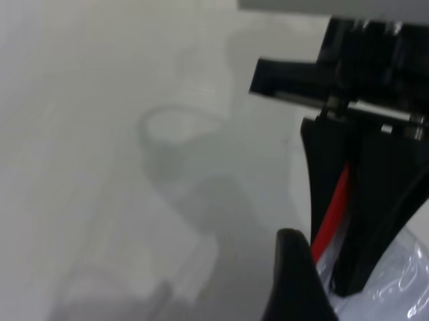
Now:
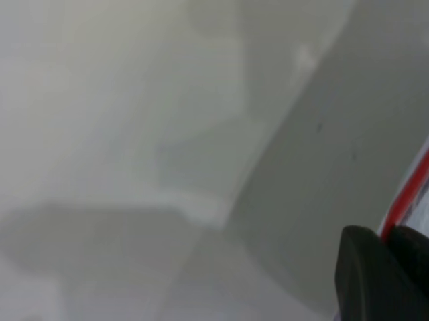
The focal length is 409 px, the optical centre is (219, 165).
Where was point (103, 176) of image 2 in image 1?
out of view
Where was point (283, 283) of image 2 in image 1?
out of view
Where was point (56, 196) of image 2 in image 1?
out of view
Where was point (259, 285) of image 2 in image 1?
out of view
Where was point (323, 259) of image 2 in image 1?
out of view
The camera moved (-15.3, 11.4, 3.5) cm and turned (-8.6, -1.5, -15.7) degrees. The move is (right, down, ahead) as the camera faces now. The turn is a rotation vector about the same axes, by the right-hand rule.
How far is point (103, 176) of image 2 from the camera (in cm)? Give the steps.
In image 1: out of view, so can't triangulate
Estimated depth ≈ 22.3 cm
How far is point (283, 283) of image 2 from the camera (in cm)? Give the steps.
In image 1: out of view, so can't triangulate
Estimated depth ≈ 24.1 cm
